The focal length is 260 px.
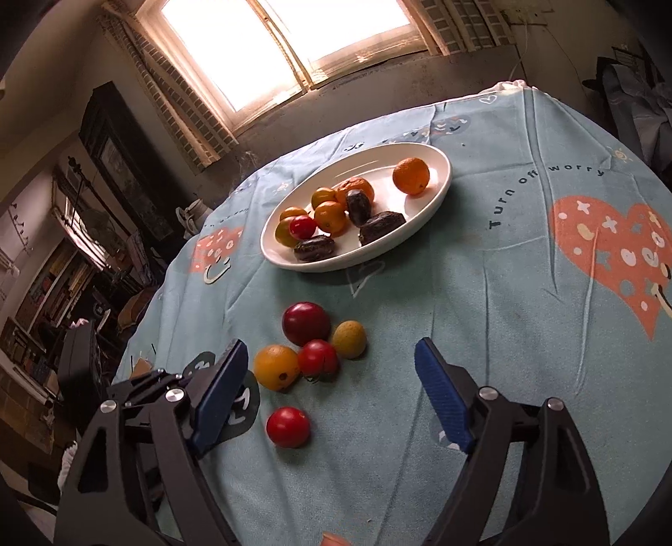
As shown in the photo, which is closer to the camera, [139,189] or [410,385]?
[410,385]

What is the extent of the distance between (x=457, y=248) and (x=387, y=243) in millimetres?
61

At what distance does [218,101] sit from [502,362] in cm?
157.1

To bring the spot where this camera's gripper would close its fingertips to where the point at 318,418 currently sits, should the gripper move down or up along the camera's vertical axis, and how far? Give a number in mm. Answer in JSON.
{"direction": "down", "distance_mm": 66}

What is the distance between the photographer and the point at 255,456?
16.0 cm

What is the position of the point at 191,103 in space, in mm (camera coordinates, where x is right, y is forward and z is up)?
(-689, 916, 838)

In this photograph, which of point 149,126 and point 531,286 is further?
point 149,126

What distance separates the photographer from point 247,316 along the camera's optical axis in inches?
11.34

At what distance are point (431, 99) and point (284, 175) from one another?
0.738m

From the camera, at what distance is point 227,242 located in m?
0.451

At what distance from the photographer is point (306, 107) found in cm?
97.8

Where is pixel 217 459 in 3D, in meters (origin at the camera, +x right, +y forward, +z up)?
(-0.101, 0.168, -0.163)

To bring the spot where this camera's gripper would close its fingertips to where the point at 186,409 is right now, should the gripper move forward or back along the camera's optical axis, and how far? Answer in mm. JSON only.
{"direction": "back", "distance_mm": 62}

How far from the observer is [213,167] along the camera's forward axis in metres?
1.324

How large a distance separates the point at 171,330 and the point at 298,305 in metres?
0.266

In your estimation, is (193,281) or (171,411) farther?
(193,281)

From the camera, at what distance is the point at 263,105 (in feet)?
3.348

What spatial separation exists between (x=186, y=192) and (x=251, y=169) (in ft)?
2.258

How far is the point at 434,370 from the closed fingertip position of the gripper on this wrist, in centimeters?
5.4

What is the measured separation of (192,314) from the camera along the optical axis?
35.2cm

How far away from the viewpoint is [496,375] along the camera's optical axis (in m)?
0.124

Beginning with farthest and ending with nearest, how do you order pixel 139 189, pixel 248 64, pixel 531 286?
1. pixel 139 189
2. pixel 248 64
3. pixel 531 286

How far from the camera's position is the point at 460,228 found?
21.4cm

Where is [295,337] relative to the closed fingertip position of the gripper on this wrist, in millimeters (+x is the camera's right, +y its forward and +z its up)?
(-31, 74, -14)

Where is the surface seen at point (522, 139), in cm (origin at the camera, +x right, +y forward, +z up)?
(24.6, 23.3, 17.7)

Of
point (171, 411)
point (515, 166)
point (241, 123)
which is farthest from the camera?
point (241, 123)

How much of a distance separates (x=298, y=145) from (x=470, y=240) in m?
1.139
